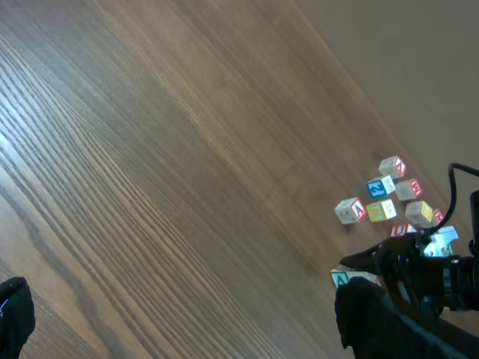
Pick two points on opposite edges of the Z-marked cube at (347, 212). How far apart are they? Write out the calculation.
Real size ≈ 4.1 cm
Edges: (338, 217), (362, 205)
Size in pixels = sqrt((362 - 338)^2 + (217 - 205)^2) = 27 px
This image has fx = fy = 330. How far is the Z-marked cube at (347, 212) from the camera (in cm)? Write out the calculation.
Distance = focal length * real size / size in pixels = 330 * 4.1 / 27 = 50.1 cm
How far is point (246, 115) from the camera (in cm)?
48.5
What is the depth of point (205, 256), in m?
0.394
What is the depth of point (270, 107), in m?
0.512
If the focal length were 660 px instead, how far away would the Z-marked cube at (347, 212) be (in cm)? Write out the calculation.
Distance = focal length * real size / size in pixels = 660 * 4.1 / 27 = 100.2 cm
